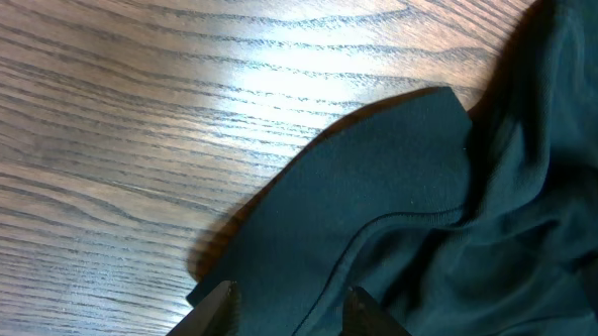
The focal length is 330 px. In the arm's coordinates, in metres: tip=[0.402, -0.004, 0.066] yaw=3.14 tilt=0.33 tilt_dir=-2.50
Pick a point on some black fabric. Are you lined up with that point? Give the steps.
Black fabric: at (439, 211)
Spot straight below the gripper: (254, 215)
Offset right in the image ~ 0.099 m
Offset up in the image ~ -0.002 m
Image right, in the arm's axes = (cos(yaw), sin(yaw)) = (cos(3.14), sin(3.14)) = (-1.000, 0.002)
Image up, in the arm's axes = (-sin(yaw), cos(yaw)) = (-0.002, -1.000)
Move = offset right * image right + offset up * image up = 0.099 * (-1.000, 0.002) + (-0.002) * (-0.002, -1.000) = (-0.099, 0.002) m
New position = tip + move = (0.402, -0.004) + (-0.099, 0.002) = (0.303, -0.002) m
Length of the move = sqrt((-0.099)**2 + 0.002**2) = 0.099 m
Lined up (within 0.02 m)? 0.099 >= 0.02, so no
